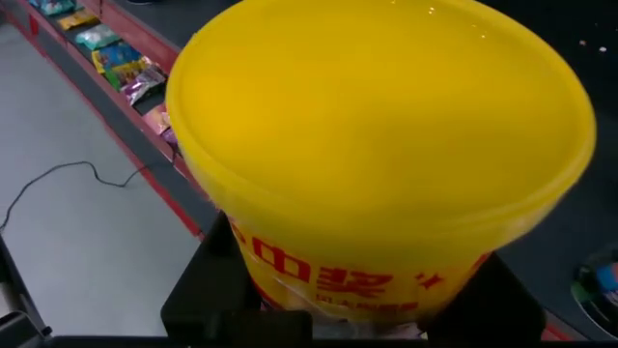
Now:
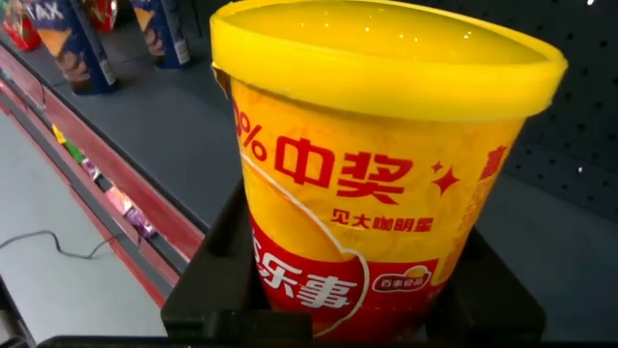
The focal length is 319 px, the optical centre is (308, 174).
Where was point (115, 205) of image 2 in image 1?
[151, 127]
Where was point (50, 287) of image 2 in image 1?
[92, 208]
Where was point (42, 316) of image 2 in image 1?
[87, 230]
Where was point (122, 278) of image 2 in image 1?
[153, 203]
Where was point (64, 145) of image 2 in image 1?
[103, 75]
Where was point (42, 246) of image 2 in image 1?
[81, 174]
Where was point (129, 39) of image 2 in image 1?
out of view
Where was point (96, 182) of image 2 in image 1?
[133, 107]
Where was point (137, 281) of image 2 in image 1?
[167, 206]
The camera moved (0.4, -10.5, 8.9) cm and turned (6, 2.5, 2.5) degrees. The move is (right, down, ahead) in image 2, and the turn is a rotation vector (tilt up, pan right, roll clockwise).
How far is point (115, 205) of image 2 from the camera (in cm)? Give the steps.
In image 1: (151, 127)
Lens distortion: small
Without the rotation = (151, 127) rotated by (-6, -2.5, -2.5) degrees = (134, 167)
Disparity in y = 167 - 205 = -38 px
Pixels from centre = 167 - 174 = -7 px
Depth = (focal length * move down - pixels from centre * move ahead) / disparity = (319 * (-10.5) - (-7) * 8.9) / (-38) = (-3349.5 - (-62.3)) / (-38) = -3287.2 / (-38) = 86.5 cm
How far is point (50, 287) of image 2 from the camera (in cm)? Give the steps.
In image 1: (92, 208)
Lens distortion: small
Without the rotation = (92, 208) rotated by (-6, -2.5, -2.5) degrees = (69, 254)
Disparity in y = 254 - 287 = -33 px
Pixels from centre = 254 - 174 = 80 px
Depth = (focal length * move down - pixels from centre * move ahead) / disparity = (319 * (-10.5) - 80 * 8.9) / (-33) = (-3349.5 - 712) / (-33) = -4061.5 / (-33) = 123.1 cm
